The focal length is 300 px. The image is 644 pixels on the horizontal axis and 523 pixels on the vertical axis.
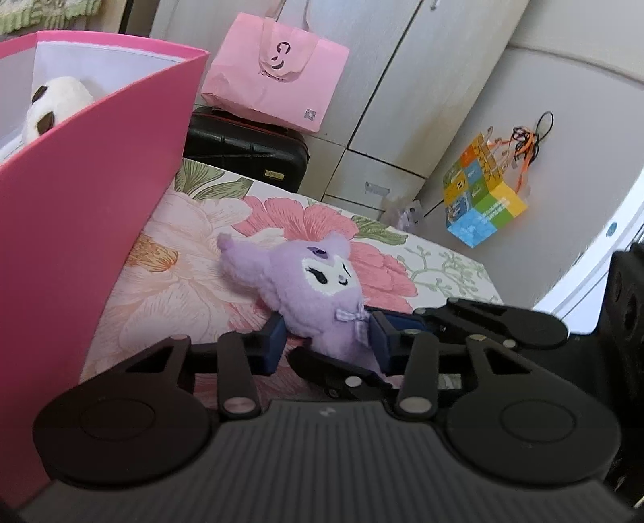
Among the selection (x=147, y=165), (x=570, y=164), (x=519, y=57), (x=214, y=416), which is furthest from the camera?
(x=519, y=57)

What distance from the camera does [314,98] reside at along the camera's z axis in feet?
2.220

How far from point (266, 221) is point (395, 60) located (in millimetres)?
779

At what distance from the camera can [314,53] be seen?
0.640m

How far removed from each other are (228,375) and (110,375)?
0.114 ft

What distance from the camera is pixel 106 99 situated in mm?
73

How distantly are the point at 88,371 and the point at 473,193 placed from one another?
30.11 inches

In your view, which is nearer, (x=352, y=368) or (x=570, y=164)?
(x=352, y=368)

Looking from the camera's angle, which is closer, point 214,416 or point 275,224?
point 214,416

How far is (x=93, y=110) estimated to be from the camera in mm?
68

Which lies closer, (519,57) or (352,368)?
(352,368)

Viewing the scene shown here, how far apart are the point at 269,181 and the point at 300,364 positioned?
63.3 cm

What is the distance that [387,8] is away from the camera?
636 millimetres

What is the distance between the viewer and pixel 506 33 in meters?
0.677

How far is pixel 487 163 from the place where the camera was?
0.659 m

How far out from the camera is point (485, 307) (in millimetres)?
171

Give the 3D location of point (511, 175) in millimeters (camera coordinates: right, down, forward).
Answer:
(456, -179, 620)

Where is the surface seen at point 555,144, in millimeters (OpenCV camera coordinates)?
(578, -263, 557)

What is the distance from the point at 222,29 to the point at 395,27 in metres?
0.484

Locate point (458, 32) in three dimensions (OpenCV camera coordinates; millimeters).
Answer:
(415, -674, 687)

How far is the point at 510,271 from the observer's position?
631mm

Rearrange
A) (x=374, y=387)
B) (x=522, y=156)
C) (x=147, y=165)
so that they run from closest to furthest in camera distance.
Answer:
(x=374, y=387) < (x=147, y=165) < (x=522, y=156)

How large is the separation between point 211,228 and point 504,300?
2.220 feet
